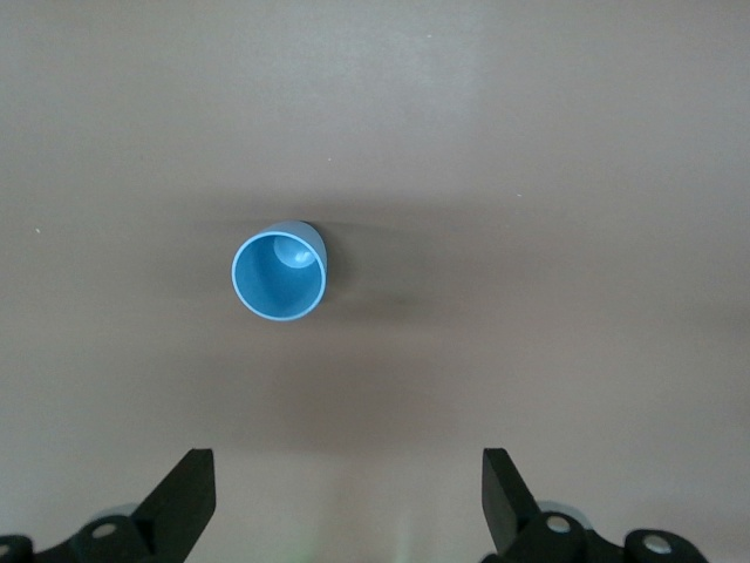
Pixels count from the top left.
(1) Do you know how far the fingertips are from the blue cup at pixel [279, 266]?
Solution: 33.4 centimeters.
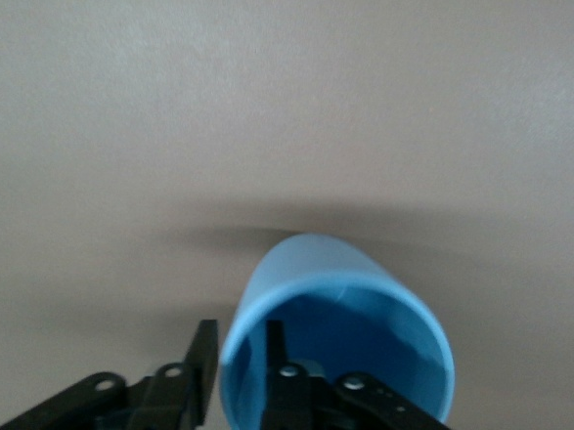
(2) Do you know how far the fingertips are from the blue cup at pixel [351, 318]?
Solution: 7.2 centimeters.
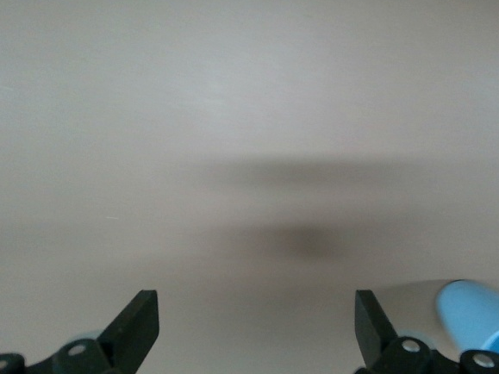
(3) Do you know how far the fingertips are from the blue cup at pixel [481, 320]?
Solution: 25.1 centimeters.
